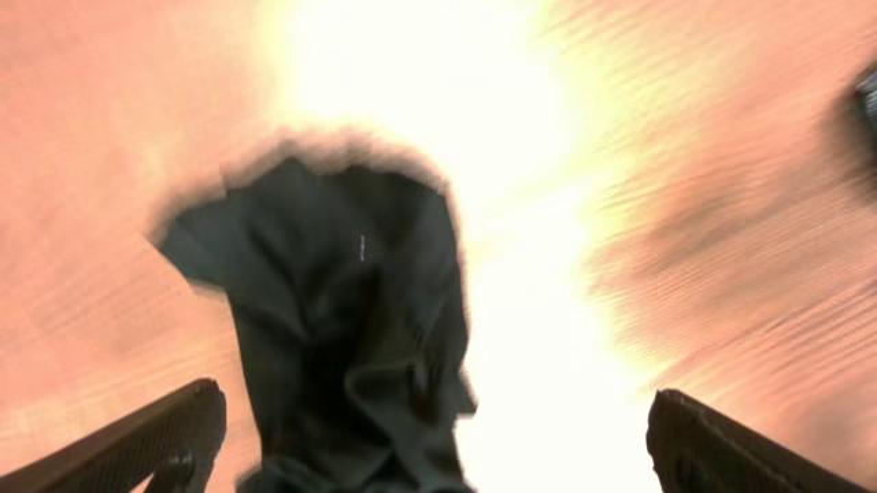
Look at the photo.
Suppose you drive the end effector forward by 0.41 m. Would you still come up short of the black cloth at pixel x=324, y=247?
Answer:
No.
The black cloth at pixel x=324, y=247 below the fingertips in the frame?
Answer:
No.
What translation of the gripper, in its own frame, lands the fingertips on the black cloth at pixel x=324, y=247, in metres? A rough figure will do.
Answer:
In the end effector's own frame, reaching the black cloth at pixel x=324, y=247 takes a move of 0.08 m left, 0.06 m down and 0.19 m forward.
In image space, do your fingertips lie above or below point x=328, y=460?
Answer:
In the shot, the fingertips are above point x=328, y=460.
